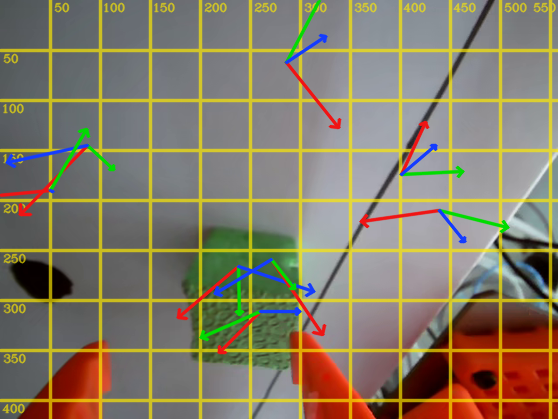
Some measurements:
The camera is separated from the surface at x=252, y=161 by 95 mm.
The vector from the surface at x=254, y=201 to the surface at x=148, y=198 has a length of 36 mm.
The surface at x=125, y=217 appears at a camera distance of 107 mm.
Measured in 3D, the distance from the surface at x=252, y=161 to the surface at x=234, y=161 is 6 mm.
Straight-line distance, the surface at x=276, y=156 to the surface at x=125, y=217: 58 mm.
